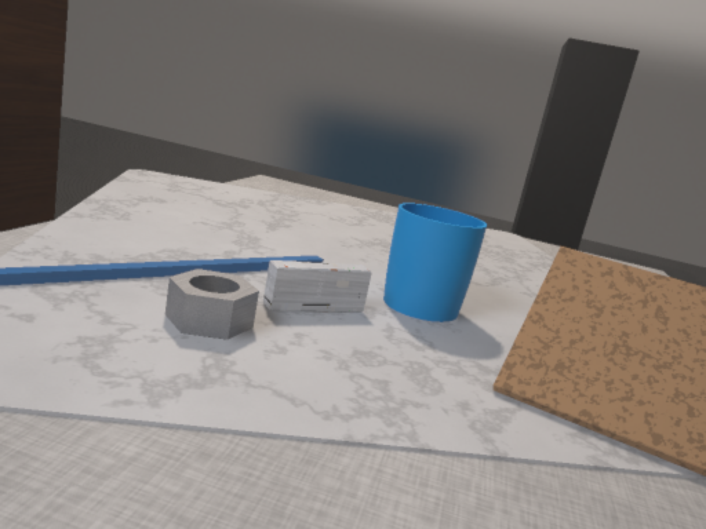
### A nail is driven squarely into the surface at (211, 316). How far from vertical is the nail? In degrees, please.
Approximately 90°

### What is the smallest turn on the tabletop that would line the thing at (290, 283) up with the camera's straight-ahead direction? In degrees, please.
Approximately 60°

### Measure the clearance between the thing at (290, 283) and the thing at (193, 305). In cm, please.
Approximately 1.9 centimeters

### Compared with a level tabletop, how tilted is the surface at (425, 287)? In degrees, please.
Approximately 86°

